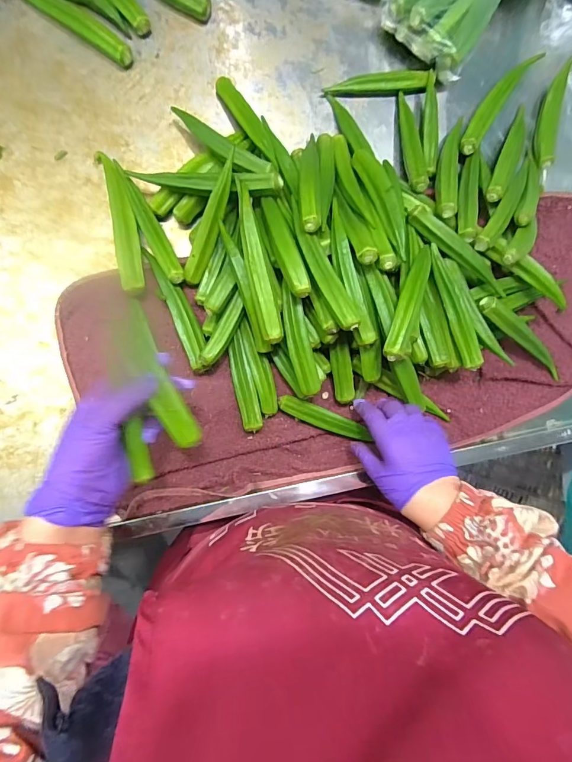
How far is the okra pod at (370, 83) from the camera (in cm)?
47.2
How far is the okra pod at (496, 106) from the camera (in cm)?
47.8
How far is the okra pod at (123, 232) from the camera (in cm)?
44.1
